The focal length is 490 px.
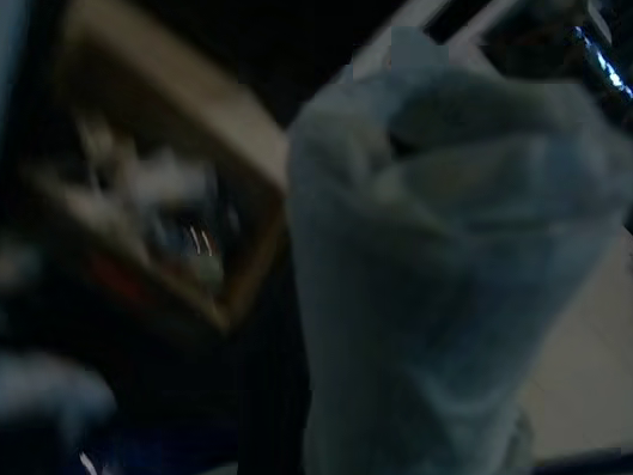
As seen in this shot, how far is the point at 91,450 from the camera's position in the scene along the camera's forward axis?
58.1 cm

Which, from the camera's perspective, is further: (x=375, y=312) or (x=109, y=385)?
(x=109, y=385)

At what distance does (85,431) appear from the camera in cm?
58.4

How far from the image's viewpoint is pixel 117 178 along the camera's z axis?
25.87 inches

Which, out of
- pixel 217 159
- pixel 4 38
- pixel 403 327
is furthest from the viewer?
pixel 217 159

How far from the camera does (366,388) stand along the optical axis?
0.095 m

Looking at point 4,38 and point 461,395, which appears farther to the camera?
point 4,38

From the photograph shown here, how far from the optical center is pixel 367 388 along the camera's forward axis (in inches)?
3.72

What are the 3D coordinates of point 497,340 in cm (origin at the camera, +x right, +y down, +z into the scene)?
(3.3, 1.9, 9.0)

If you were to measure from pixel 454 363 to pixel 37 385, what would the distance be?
53.0 centimetres

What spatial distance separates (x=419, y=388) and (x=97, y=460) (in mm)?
610

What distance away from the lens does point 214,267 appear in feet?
2.229

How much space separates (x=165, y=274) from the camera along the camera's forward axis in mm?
578

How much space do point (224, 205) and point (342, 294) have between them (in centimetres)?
67.5

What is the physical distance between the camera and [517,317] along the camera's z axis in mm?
94

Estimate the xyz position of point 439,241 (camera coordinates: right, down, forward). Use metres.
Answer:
(0.023, 0.001, 0.092)

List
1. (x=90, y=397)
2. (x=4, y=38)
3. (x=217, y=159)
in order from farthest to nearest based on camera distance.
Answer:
(x=217, y=159) → (x=90, y=397) → (x=4, y=38)

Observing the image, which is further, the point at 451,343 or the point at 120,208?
the point at 120,208

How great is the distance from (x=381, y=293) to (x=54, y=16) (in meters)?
0.289

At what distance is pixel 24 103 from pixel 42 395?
0.318 metres

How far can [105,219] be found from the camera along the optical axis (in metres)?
0.629

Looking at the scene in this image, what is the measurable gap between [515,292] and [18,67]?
1.072 ft

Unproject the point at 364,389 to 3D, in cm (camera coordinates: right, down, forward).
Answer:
(0.9, 2.9, 9.5)
